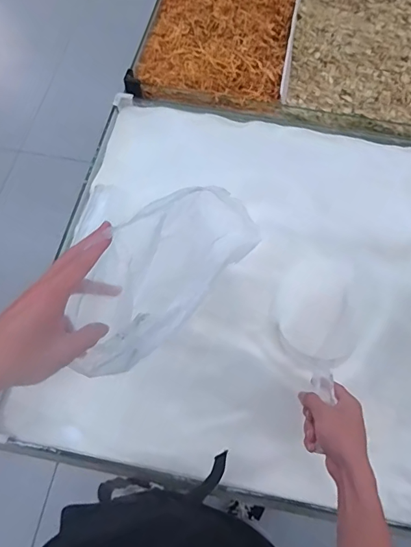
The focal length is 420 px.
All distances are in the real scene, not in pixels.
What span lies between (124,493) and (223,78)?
0.869m

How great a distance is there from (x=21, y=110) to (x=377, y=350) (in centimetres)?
194.4

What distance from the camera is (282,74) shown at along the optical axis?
0.991 meters

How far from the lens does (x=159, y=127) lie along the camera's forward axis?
94.6 cm

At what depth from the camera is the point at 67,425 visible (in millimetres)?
714

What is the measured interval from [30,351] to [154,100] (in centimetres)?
82.0

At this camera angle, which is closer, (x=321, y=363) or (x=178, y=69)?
(x=321, y=363)

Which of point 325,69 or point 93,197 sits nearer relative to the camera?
point 93,197

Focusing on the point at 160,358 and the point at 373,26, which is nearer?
the point at 160,358

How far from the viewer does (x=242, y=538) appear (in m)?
0.486

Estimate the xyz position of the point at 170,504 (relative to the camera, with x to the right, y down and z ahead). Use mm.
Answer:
(-40, 269, 493)

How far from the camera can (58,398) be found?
0.713 metres

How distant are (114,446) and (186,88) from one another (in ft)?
2.638

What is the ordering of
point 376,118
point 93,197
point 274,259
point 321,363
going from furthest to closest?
1. point 376,118
2. point 93,197
3. point 274,259
4. point 321,363

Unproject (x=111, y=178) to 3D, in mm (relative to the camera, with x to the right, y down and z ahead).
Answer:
(-196, -198, 879)

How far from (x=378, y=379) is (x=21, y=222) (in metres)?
1.663

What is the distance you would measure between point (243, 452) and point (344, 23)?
3.410ft

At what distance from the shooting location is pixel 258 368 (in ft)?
2.272

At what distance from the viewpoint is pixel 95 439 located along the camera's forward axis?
0.714 m

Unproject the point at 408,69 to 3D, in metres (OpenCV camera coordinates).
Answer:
(0.485, -0.488, 0.987)

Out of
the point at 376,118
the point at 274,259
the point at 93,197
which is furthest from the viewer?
the point at 376,118

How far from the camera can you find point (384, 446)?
69.5 centimetres

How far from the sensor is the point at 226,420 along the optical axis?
698 millimetres
